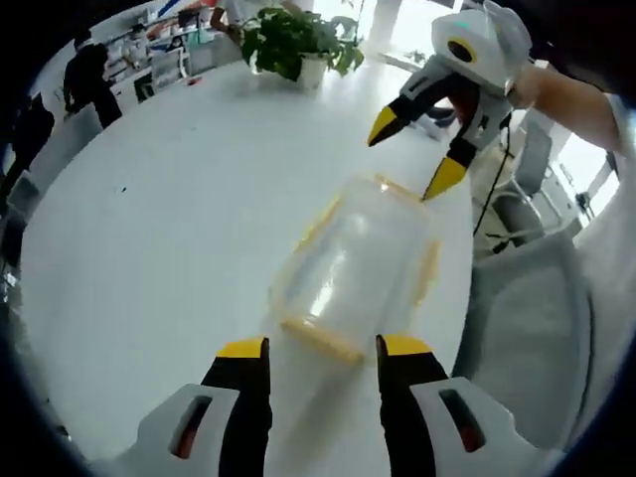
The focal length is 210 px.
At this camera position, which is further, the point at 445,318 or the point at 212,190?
the point at 212,190

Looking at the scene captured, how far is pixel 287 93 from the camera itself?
1.657 feet

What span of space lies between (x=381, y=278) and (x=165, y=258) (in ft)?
0.886

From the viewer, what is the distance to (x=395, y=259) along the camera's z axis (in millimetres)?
259

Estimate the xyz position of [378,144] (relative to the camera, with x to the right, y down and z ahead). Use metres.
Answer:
(0.114, -0.198, 0.402)

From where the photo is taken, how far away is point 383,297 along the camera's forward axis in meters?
0.230

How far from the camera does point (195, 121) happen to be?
384 millimetres

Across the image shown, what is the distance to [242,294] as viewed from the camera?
8.18 inches

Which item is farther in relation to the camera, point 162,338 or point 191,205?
point 191,205

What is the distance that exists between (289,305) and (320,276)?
0.156 feet

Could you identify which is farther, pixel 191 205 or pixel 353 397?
pixel 191 205

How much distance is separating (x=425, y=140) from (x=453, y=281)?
393 millimetres

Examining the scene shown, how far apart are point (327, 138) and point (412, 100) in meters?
0.242

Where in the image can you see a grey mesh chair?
(527, 328)

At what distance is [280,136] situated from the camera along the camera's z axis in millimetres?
368

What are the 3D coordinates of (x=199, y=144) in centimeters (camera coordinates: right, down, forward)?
(-24.5, -18.6, 33.3)

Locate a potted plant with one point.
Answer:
[298,45]

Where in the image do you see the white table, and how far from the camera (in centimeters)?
(160, 220), 23.6 centimeters

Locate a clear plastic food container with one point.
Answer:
(355, 266)

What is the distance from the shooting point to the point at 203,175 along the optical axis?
29.0cm

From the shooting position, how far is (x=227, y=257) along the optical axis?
0.743 feet
